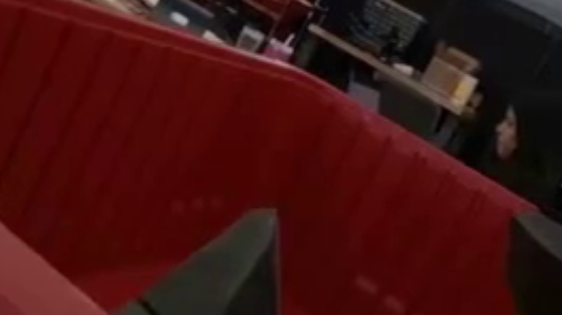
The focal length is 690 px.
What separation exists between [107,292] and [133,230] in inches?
2.20

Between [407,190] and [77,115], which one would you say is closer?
[77,115]

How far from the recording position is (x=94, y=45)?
42.3 cm

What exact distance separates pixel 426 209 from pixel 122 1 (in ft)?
7.084

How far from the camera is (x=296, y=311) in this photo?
26.55 inches

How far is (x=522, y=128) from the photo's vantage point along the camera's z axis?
212.7cm

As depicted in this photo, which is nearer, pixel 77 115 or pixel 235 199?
pixel 77 115

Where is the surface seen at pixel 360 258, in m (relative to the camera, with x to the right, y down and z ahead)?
(0.081, 0.100, 0.688)

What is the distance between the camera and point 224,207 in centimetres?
68.4

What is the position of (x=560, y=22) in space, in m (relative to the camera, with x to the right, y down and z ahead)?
(2.096, -1.011, 4.977)

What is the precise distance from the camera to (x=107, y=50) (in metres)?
0.437

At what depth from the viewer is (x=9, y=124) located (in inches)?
15.58

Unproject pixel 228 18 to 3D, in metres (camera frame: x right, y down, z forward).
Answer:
(-0.210, -0.574, 2.839)

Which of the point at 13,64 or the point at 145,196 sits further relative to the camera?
the point at 145,196

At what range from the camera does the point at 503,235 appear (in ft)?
2.079

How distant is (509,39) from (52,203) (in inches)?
195.68

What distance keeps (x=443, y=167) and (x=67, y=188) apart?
0.358 meters

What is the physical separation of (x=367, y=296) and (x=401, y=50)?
14.913 feet

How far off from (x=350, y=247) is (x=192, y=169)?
192 millimetres

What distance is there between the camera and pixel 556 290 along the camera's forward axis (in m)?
0.086

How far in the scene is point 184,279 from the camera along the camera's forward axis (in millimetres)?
80
